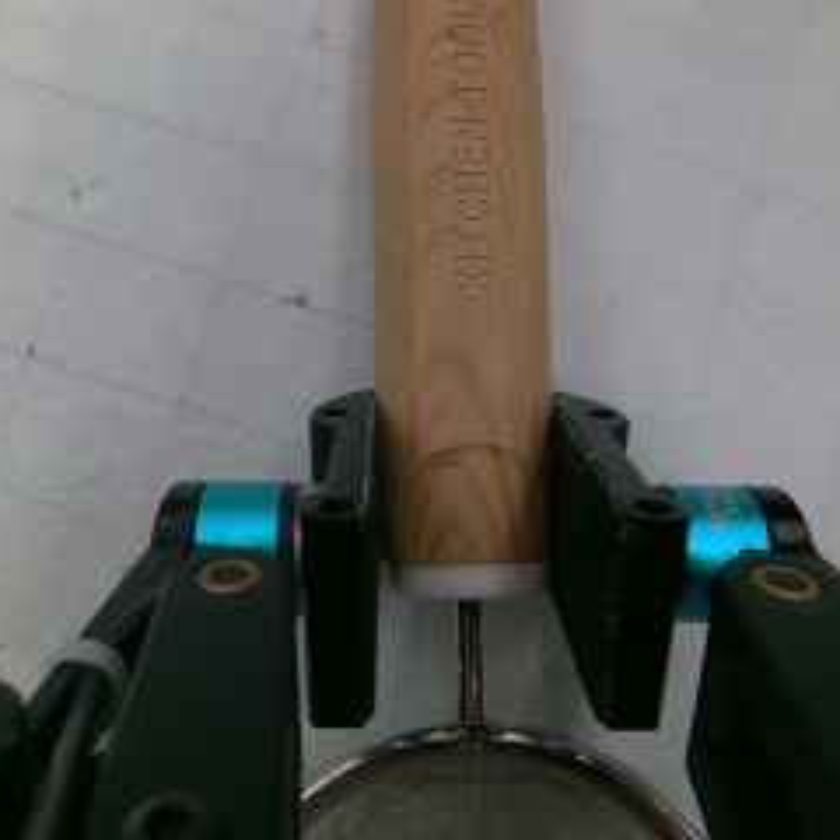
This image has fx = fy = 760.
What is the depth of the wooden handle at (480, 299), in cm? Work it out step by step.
Actual size ~ 2.0 cm
Opposite edges: (376, 299), (547, 299)
Apparent size = 547 - 376 = 171 px
Distance = focal length * actual size / apparent size = 760 * 2.0 / 171 = 8.9 cm
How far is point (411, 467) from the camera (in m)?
0.087
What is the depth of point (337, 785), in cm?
9.0
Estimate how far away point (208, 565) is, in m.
0.070
